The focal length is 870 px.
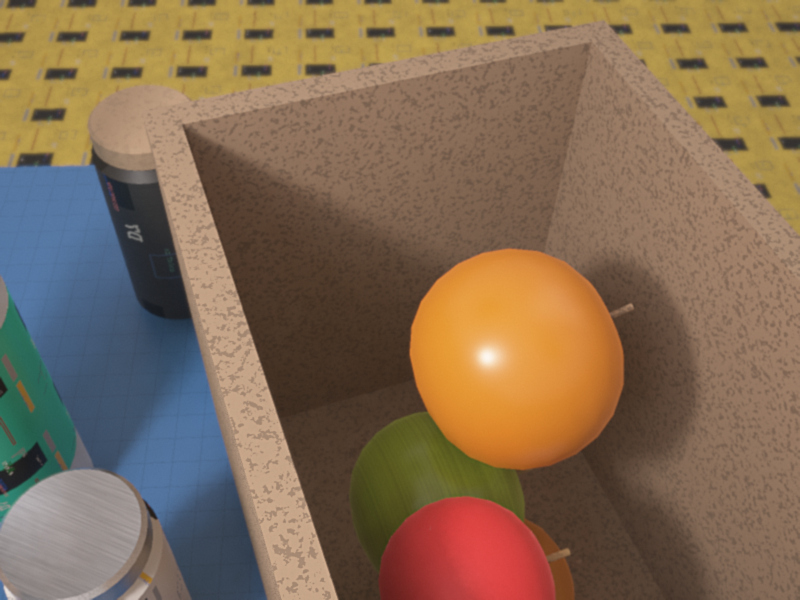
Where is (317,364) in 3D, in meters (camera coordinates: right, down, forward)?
(-0.045, 0.035, 0.473)

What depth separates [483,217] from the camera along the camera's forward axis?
431 mm

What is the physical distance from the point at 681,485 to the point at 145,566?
0.763 ft

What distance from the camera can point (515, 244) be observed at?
0.456 metres

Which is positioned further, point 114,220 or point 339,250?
point 114,220

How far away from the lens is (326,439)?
49.1 centimetres

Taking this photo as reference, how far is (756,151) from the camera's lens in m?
1.994

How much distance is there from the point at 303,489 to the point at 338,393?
60mm

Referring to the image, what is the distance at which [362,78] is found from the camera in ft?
1.145

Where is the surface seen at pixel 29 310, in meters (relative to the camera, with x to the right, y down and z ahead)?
(-0.233, 0.007, 0.548)

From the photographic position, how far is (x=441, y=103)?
36.6 centimetres

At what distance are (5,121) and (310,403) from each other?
177.6cm

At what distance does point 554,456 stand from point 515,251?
73mm

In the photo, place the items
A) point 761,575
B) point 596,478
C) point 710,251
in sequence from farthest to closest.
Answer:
point 596,478
point 761,575
point 710,251

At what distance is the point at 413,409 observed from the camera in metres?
0.506

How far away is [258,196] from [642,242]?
16.4 centimetres

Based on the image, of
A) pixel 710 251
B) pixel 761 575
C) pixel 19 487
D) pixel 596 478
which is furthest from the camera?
pixel 596 478

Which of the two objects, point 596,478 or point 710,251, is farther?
point 596,478

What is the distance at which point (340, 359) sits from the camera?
47.7 centimetres

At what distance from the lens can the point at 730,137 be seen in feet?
6.639

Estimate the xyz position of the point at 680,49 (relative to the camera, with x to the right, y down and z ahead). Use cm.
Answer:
(72.1, -64.4, 224.5)

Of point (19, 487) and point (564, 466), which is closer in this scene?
point (19, 487)

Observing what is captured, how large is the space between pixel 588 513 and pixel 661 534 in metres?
0.050
